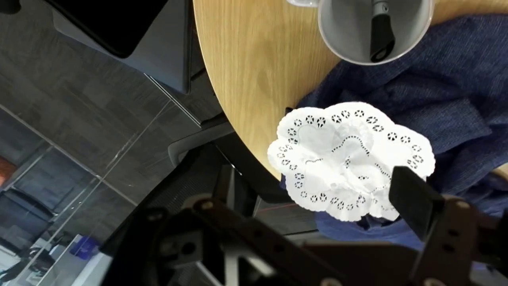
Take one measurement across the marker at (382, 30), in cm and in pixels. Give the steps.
Real span ~ 1.9 cm
Opposite edges: (370, 30), (392, 31)
Span in the image = sqrt((392 - 370)**2 + (31 - 30)**2) = 22 px
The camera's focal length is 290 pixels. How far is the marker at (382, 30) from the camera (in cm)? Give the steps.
Depth = focal length * real span / span in the image = 290 * 1.9 / 22 = 25.0 cm
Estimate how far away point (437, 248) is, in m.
0.085
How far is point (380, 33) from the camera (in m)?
0.264
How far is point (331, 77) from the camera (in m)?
0.399
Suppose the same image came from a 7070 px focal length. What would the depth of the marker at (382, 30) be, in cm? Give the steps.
Depth = focal length * real span / span in the image = 7070 * 1.9 / 22 = 610.6 cm
